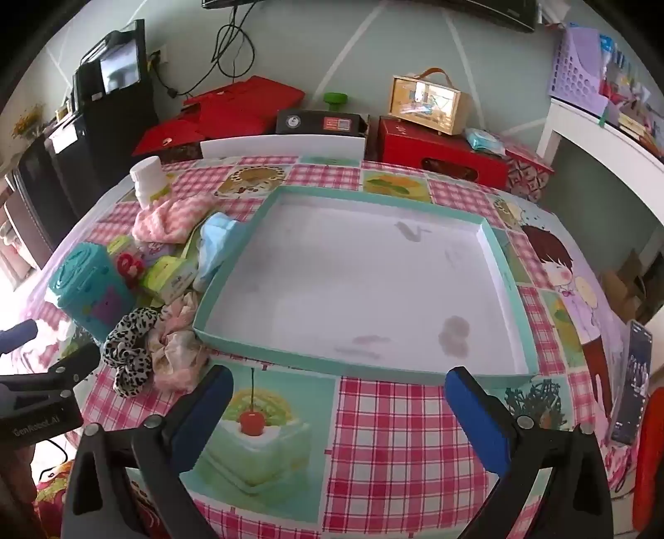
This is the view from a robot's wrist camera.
Please determine whether the point at (370, 231) is closer to the camera than the point at (375, 112).
[a] No [b] Yes

b

Please determine whether the point at (156, 222) is closer to the camera than the point at (409, 362).
[a] Yes [b] No

b

Please determine whether the point at (131, 374) is closer to the camera than the point at (430, 292).
[a] No [b] Yes

b

So is the point at (338, 458) further from the camera than 20 centimeters, would you say?
[a] Yes [b] No

b

